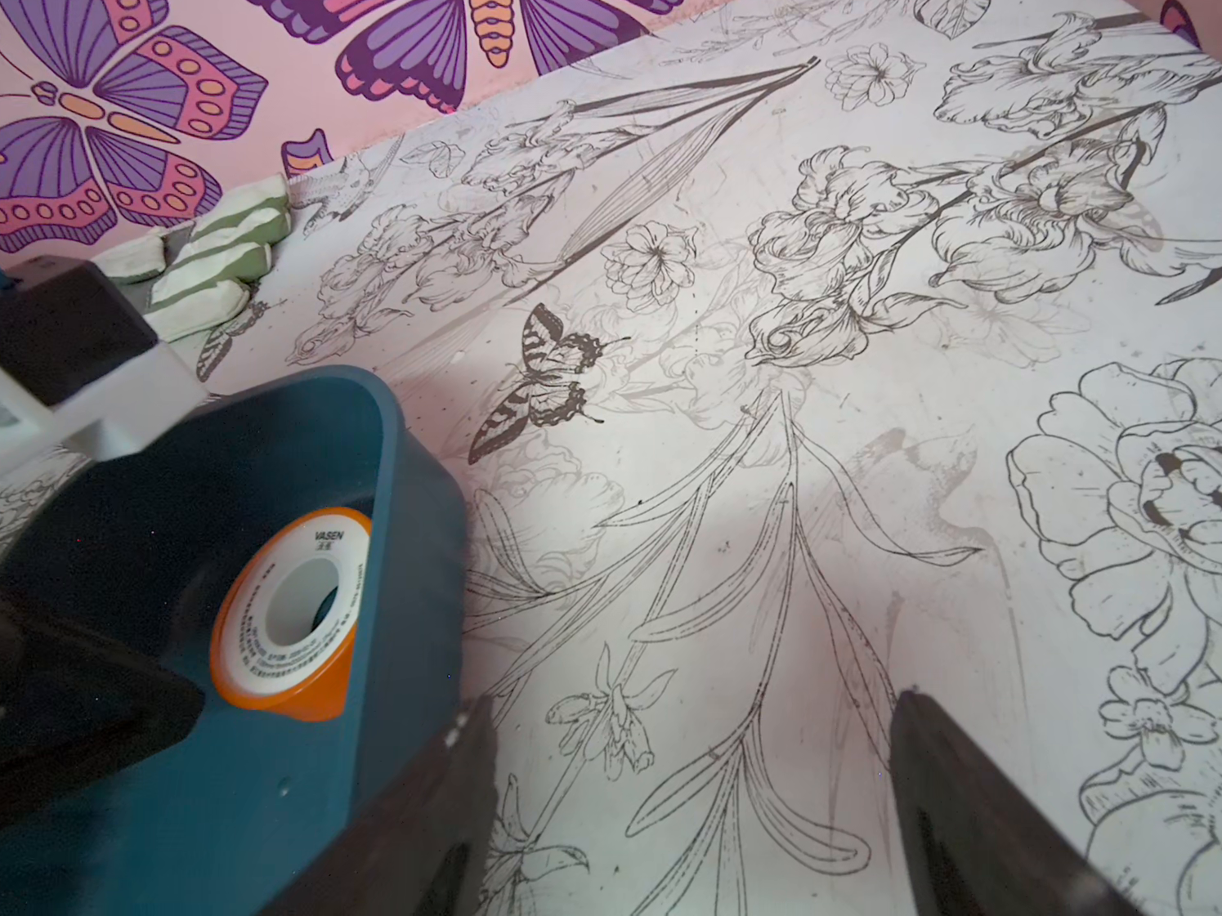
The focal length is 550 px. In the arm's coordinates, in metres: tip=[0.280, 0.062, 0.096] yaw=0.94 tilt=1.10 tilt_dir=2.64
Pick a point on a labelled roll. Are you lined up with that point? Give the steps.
Labelled roll: pixel (290, 607)
Going straight down, the gripper lands at: (771, 777)
Offset right in the image ≈ -0.181 m
Offset up in the image ≈ 0.053 m
Image right, in the arm's axes = (cos(yaw), sin(yaw)) = (cos(0.94), sin(0.94)) = (0.590, 0.808)
Image up, in the arm's axes = (-sin(yaw), cos(yaw)) = (-0.808, 0.590)
Move = offset right × image right + offset up × image up = -0.181 × (0.590, 0.808) + 0.053 × (-0.808, 0.590) = (-0.150, -0.115) m
Target = tip + move = (0.280, 0.062) + (-0.150, -0.115) = (0.130, -0.053) m
Distance to move = √((-0.150)² + (-0.115)²) = 0.189 m
Lined up (within 0.02 m)? 0.189 ≥ 0.02, so no
